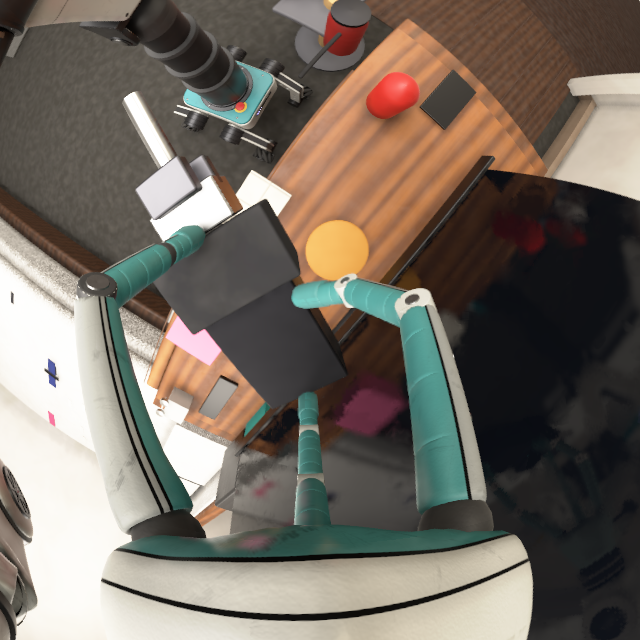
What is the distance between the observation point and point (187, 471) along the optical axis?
1.350m

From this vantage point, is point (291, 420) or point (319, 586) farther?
point (291, 420)

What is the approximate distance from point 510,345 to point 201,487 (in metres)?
1.892

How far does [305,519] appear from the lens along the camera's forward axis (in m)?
0.094

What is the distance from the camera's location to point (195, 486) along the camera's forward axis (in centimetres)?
144.3

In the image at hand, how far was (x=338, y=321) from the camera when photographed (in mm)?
704

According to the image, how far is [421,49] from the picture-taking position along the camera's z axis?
0.385m

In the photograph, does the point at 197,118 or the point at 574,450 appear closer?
the point at 574,450

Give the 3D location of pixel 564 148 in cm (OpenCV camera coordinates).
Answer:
(149.0, -104.5, 105.3)

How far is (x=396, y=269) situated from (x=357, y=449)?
322 millimetres

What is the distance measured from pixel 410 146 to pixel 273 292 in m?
0.525

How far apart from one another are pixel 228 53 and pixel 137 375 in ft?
4.357

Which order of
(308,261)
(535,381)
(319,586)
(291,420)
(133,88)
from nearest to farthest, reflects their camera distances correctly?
(319,586) < (535,381) < (291,420) < (308,261) < (133,88)

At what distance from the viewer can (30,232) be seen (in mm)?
1025

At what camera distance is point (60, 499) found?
112.6 cm

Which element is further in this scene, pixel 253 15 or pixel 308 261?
pixel 253 15

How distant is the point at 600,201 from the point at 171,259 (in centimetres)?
39.0

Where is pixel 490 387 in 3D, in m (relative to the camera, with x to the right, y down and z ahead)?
(0.165, 0.065, 0.237)

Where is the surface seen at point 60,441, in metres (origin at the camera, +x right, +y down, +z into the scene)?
(-2.042, 0.956, 1.436)

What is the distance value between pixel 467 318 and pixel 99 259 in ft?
6.011

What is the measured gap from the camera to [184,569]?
0.069 ft

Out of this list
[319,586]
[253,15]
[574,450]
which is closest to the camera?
[319,586]

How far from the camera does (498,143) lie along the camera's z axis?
49.0 cm
